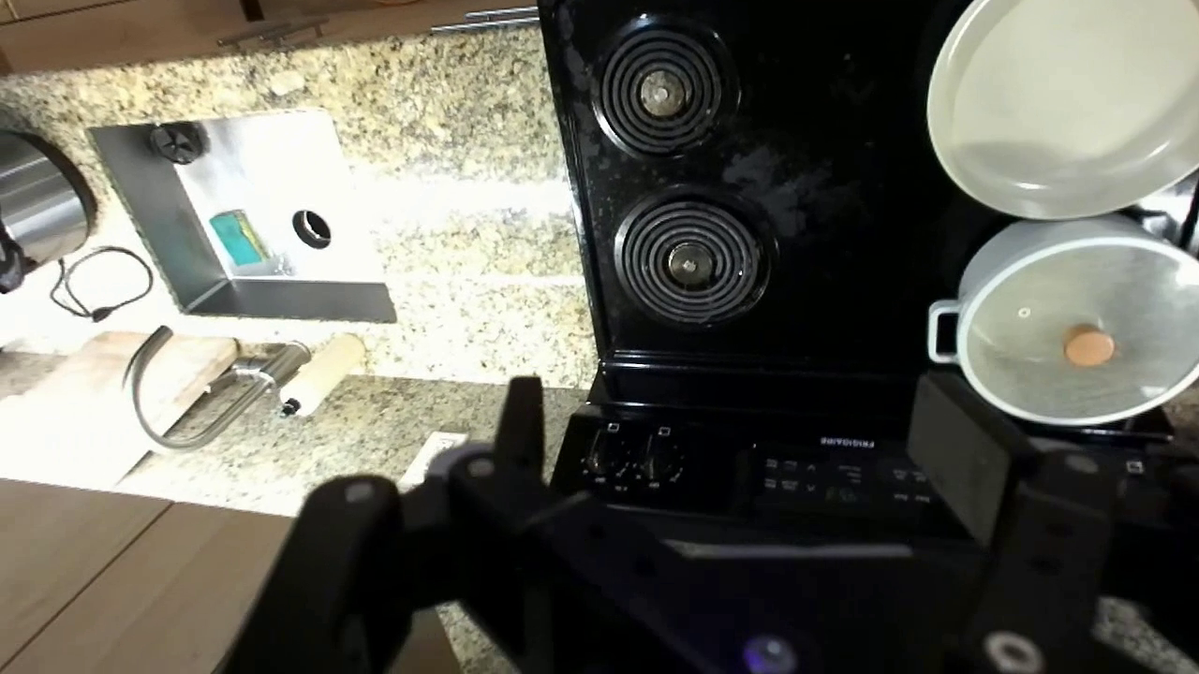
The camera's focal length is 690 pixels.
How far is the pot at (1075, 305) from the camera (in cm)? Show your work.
Actual size ≈ 23.9 cm
Edge pixels: (1063, 222), (1063, 425)
Size in pixels = 425 − 222 = 203 px
Distance from the camera = focal length × actual size ÷ size in pixels = 690 × 23.9 ÷ 203 = 81.2 cm
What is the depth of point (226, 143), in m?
1.327
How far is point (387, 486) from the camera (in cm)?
11.1
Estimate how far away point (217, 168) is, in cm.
136.0
